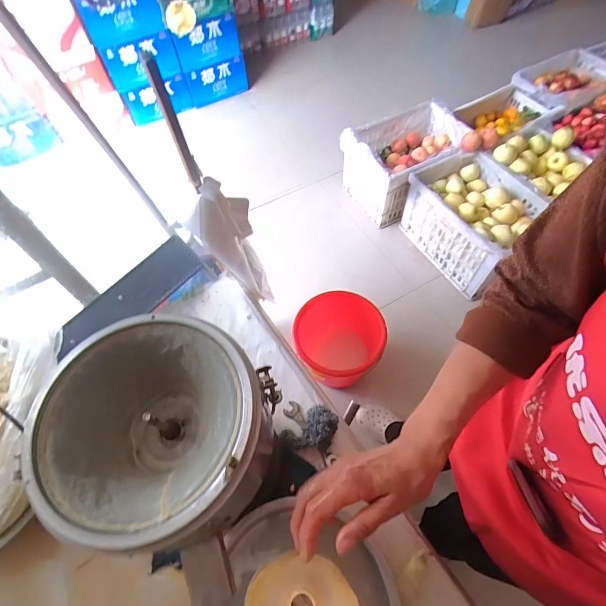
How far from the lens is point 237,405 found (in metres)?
0.383

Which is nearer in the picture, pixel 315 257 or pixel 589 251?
pixel 589 251

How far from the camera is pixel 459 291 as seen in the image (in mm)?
1541

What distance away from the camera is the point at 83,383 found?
41.5 centimetres

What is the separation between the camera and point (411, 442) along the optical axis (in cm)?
34.6

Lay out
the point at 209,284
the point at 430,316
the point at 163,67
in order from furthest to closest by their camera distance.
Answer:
the point at 163,67, the point at 430,316, the point at 209,284

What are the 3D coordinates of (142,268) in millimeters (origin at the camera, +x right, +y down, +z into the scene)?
(-390, -85, 881)

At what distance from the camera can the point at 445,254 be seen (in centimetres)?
150.5

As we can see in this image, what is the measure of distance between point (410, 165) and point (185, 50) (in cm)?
123.5

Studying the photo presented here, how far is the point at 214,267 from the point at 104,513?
28.26 inches

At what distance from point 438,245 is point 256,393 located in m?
1.332

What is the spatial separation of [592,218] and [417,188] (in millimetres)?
1331

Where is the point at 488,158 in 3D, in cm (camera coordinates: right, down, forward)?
(80.4, -62.4, 156.9)

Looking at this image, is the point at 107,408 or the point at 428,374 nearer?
the point at 107,408

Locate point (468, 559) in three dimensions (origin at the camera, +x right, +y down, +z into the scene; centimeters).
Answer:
(41.6, 64.5, 91.0)

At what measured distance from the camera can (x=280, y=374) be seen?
84.4cm

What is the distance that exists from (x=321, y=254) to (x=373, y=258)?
9.44 inches

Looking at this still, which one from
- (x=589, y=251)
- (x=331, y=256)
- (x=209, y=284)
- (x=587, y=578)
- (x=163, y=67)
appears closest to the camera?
(x=589, y=251)

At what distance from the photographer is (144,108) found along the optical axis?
1.905 m

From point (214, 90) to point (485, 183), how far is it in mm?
1529

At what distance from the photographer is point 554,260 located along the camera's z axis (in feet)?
1.072

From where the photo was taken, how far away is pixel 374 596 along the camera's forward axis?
1.866ft

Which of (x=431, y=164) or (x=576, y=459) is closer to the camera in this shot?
(x=576, y=459)
